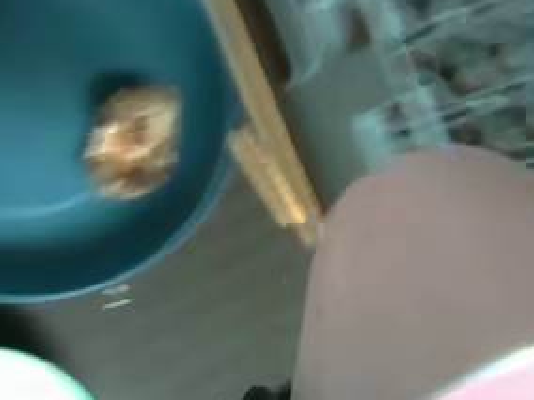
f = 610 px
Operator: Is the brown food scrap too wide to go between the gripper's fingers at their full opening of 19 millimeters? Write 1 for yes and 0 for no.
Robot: 1
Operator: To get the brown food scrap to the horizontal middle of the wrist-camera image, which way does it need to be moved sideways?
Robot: right
